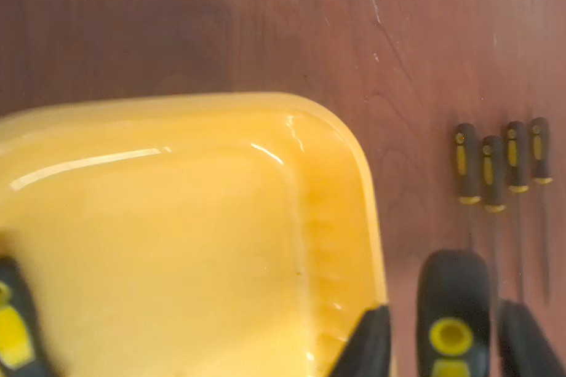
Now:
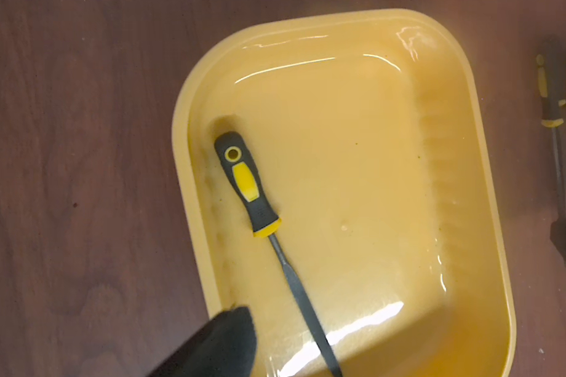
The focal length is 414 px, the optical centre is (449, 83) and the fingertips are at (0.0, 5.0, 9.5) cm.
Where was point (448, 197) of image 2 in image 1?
[332, 328]
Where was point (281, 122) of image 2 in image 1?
[93, 237]
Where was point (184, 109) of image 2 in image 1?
out of view
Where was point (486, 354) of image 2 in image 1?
out of view
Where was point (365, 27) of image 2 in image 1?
[235, 114]
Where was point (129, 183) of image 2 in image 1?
out of view
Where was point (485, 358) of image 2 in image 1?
out of view
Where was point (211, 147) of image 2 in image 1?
out of view
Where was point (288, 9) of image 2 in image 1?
[130, 79]
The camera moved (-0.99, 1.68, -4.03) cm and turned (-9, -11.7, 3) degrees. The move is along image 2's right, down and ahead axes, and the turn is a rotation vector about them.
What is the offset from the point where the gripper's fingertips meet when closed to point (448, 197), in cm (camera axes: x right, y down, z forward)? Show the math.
Match in image 1: (332, 328)
Lens distortion: small, but non-square pixels can throw off triangulation
Estimated depth ≈ 30.2 cm
Right of the camera ≈ -0.1 cm
Down from the camera ≈ 7.8 cm
Offset = (right, down, depth) - fingertips = (-0.1, 7.8, 30.2) - (0.0, 5.0, 9.5) = (-0.1, 2.8, 20.7) cm
Is that point where the fingertips would close? no
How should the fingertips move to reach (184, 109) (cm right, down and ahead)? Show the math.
Match in image 1: out of view, so can't triangulate
Estimated depth ≈ 18.5 cm
Right of the camera = (x - centre x) · depth / focal length = (184 - 449) · 18.5 / 414 = -11.8 cm
Down from the camera = (y - centre y) · depth / focal length = (109 - 83) · 18.5 / 414 = 1.2 cm
Offset = (right, down, depth) - fingertips = (-11.8, 1.2, 18.5) - (0.0, 5.0, 9.5) = (-11.8, -3.8, 9.0) cm
Is that point where the fingertips would close? no
